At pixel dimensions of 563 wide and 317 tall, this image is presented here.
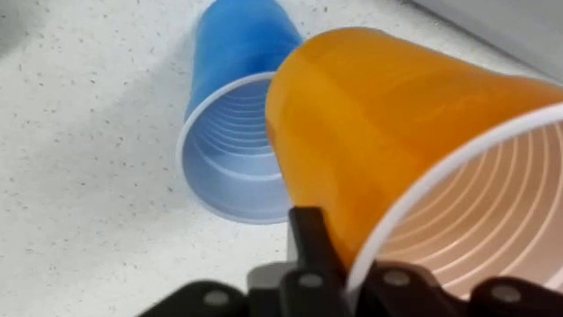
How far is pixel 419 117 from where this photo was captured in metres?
0.146

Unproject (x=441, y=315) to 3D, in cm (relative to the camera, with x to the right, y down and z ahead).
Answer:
(2.7, 2.7, 11.8)

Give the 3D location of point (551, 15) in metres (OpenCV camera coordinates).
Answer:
(0.163, -0.087, 0.433)

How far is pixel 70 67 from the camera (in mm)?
401

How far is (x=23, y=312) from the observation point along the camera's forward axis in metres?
0.531

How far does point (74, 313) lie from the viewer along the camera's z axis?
539mm

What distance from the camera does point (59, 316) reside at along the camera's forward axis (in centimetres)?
53.8

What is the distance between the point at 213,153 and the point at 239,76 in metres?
0.076

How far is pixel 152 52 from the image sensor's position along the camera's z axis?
1.329 ft

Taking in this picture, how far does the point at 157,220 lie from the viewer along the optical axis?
49.0cm

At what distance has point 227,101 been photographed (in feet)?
1.301

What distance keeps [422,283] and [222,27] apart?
9.90 inches

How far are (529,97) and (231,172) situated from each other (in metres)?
0.235

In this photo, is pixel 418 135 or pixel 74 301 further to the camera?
pixel 74 301

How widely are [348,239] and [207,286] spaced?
34mm

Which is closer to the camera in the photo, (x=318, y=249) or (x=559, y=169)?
(x=318, y=249)

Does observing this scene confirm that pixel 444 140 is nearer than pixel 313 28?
Yes
